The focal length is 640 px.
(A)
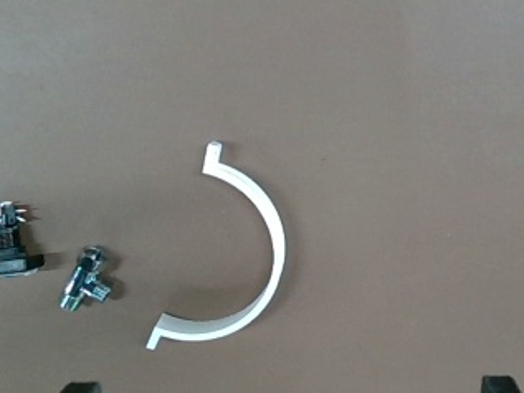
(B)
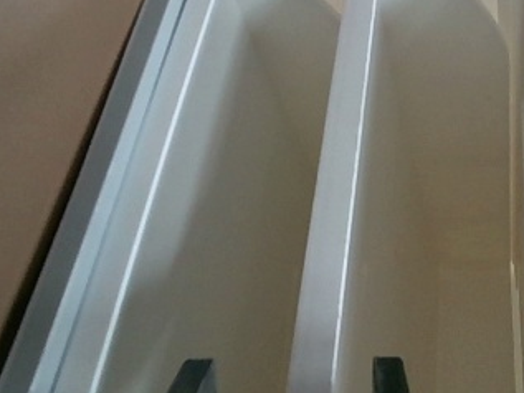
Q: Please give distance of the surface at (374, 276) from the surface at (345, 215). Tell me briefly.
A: It's about 0.038 metres.
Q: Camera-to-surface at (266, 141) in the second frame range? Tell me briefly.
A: Its depth is about 0.303 metres.
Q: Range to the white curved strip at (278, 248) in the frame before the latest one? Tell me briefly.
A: Roughly 0.558 metres.
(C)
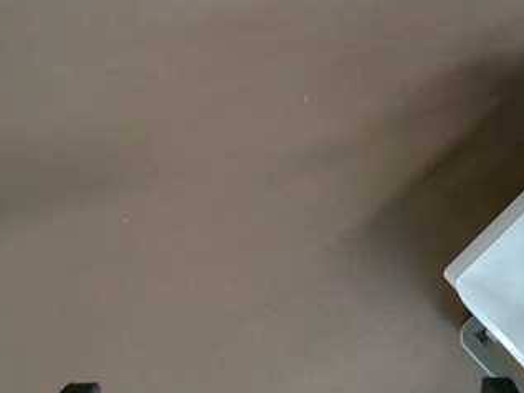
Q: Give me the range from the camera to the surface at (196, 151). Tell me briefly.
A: Maybe 0.353 metres.
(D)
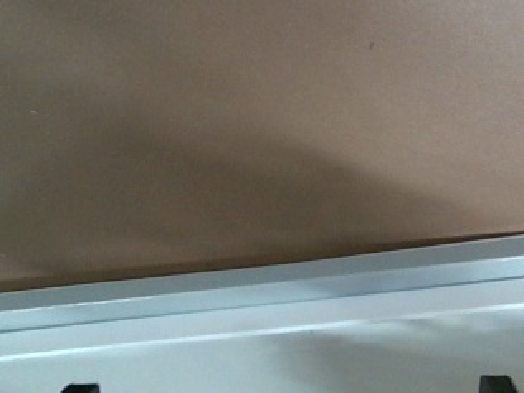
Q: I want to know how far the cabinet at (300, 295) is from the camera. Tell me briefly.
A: Close to 0.203 metres.
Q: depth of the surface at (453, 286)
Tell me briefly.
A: Roughly 0.194 metres from the viewpoint.
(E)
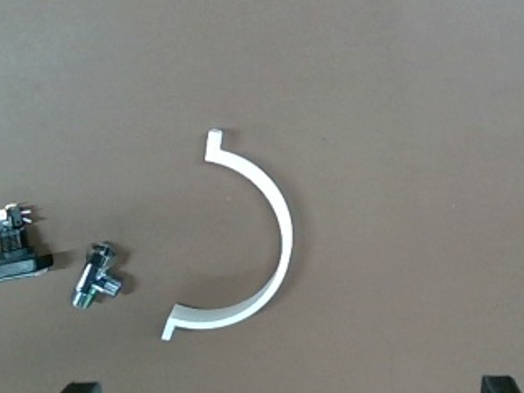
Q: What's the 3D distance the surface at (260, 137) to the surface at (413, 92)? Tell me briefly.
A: The distance is about 0.138 metres.
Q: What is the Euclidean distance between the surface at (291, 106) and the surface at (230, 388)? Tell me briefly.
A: I'd say 0.268 metres.
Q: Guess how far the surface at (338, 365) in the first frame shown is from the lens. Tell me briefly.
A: Estimated at 0.591 metres.
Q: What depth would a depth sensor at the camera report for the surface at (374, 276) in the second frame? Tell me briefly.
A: Somewhere near 0.217 metres.
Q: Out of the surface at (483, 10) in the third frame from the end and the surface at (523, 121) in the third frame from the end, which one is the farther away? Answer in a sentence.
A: That's the surface at (523, 121) in the third frame from the end.
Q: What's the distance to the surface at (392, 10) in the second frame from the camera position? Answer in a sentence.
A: The camera is 0.263 metres from the surface at (392, 10) in the second frame.
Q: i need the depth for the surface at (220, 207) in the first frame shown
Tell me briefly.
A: The depth is 0.570 metres.
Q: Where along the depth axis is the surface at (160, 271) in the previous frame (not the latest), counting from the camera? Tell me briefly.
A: Roughly 0.227 metres.
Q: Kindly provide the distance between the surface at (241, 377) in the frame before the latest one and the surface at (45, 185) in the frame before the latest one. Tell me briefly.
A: They're about 0.087 metres apart.
